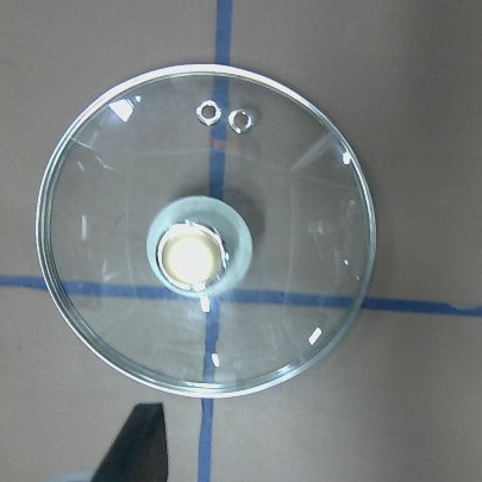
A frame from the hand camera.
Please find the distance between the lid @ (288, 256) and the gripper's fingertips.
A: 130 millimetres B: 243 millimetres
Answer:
B: 243 millimetres
